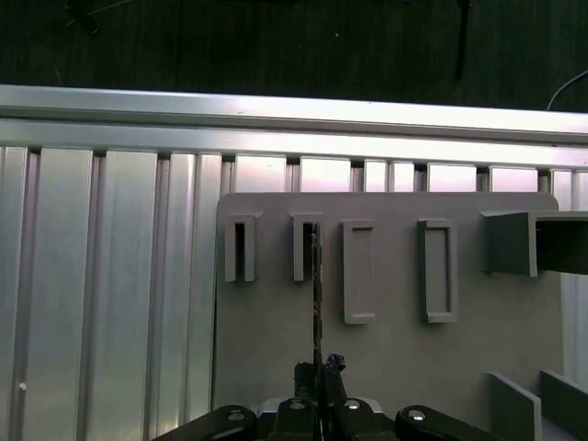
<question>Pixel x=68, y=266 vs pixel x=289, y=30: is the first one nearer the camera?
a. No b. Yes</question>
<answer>b</answer>
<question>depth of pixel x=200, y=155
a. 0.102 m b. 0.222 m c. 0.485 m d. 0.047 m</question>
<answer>b</answer>
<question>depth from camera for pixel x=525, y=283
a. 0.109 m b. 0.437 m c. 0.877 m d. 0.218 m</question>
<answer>d</answer>
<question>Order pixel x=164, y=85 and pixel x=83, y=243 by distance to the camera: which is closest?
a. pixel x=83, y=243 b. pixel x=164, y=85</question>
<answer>a</answer>
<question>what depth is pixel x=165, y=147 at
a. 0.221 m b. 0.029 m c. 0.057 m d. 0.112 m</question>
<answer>a</answer>
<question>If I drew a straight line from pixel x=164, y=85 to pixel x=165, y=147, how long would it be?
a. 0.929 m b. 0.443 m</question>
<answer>a</answer>
